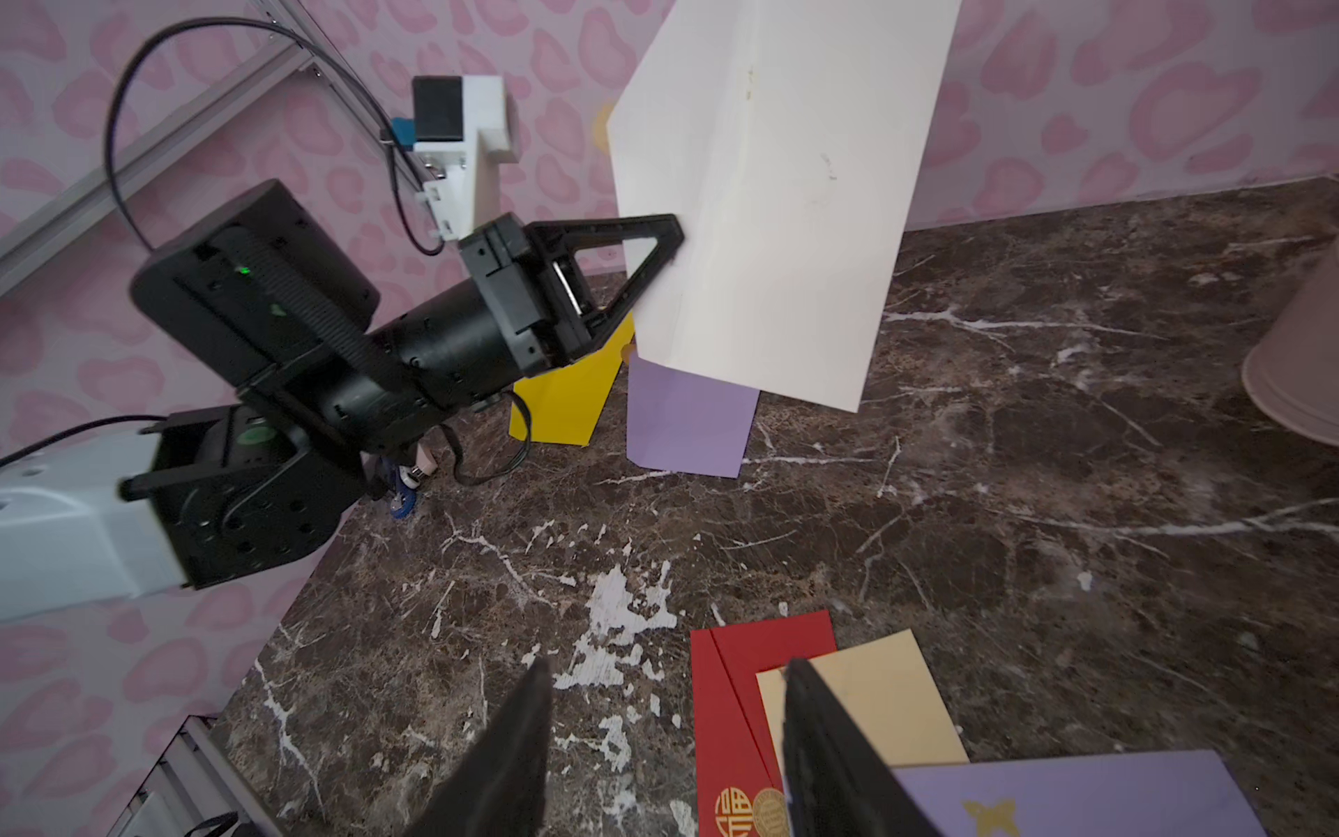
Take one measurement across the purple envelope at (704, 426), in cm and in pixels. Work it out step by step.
Real span ≈ 13.7 cm
Edges: (628, 406), (748, 438)
Span in pixels = √((748 - 628)² + (438 - 406)²) = 124 px
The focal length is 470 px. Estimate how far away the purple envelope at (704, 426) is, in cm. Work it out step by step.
Distance from the camera = focal length · real span / span in pixels = 470 · 13.7 / 124 = 51.9 cm
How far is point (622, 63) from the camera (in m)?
0.524
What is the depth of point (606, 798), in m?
0.342
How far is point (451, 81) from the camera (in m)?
0.231
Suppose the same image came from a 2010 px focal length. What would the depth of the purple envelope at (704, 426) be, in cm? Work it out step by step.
Distance from the camera = focal length · real span / span in pixels = 2010 · 13.7 / 124 = 222.1 cm
